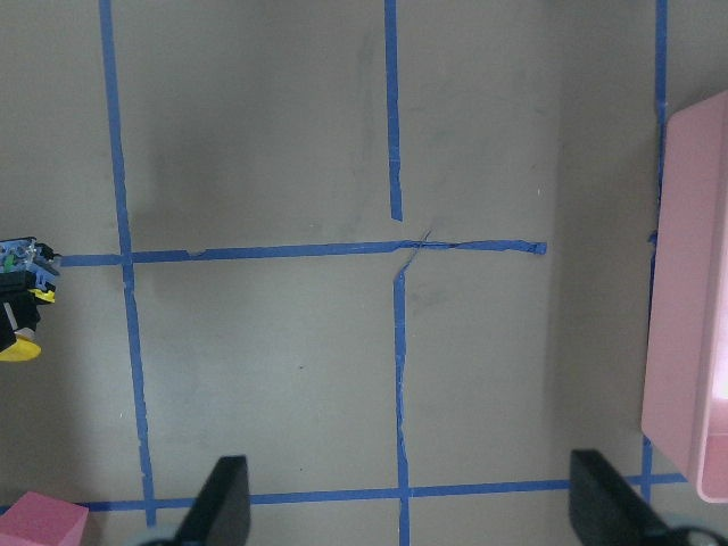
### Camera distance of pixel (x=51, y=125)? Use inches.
about 17.9 inches

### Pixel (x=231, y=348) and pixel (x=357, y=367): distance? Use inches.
about 4.6 inches

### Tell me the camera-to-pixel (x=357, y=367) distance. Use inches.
about 19.2 inches

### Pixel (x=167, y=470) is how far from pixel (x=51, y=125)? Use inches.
about 12.9 inches

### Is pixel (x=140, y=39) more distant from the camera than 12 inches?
yes

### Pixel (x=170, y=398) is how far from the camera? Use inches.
about 19.3 inches

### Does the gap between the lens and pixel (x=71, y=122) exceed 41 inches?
no

